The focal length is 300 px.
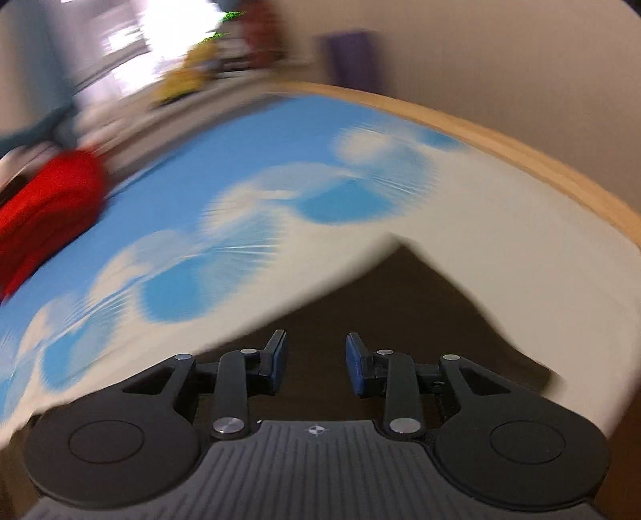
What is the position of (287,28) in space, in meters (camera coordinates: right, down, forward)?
(-0.163, -1.080, 1.036)

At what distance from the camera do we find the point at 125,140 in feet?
3.411

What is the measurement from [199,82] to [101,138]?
537 millimetres

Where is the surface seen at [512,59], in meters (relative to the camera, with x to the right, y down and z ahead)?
(0.519, -0.570, 0.552)

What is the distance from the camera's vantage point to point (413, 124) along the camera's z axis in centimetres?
59.0

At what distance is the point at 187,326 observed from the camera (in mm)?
363

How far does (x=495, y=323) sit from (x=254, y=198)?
462 mm

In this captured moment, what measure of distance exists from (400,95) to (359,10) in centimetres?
42.6

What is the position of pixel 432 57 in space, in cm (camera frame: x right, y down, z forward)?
(37.3, -71.2, 79.2)

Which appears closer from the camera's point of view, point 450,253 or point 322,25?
point 450,253

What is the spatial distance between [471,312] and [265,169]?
527 millimetres

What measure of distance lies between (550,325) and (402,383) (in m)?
0.262

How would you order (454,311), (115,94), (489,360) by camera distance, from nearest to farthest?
(489,360) < (454,311) < (115,94)

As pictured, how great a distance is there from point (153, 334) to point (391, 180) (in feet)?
1.453

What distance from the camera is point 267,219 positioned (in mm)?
491

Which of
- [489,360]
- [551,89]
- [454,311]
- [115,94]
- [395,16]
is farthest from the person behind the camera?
[115,94]

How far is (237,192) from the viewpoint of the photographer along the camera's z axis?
1.952 ft

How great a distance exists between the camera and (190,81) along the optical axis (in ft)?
3.759

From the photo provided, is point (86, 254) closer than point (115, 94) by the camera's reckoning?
Yes

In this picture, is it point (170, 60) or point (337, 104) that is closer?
point (337, 104)

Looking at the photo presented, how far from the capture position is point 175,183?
2.432 ft

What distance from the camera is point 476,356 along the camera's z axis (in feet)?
0.795

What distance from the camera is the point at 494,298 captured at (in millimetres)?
278
